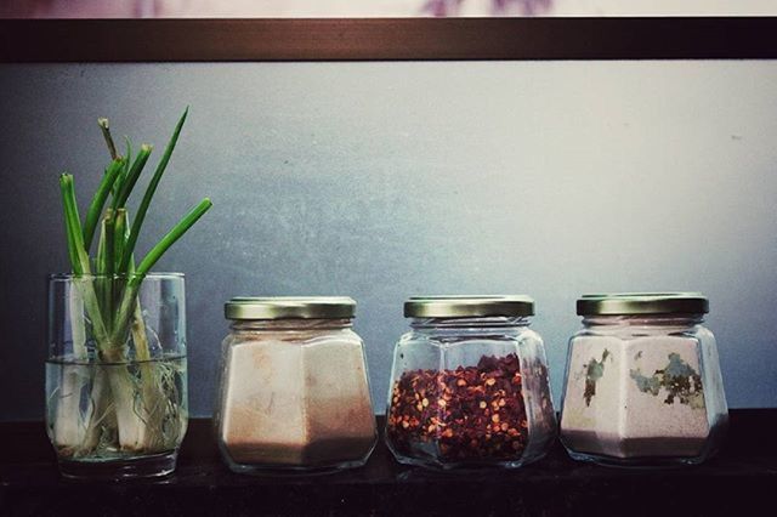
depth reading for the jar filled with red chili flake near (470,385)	70cm
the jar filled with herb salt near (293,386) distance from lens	69cm
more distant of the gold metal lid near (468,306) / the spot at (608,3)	The spot at (608,3)
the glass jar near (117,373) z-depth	70cm
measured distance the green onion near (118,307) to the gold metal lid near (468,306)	18cm
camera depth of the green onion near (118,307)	71cm
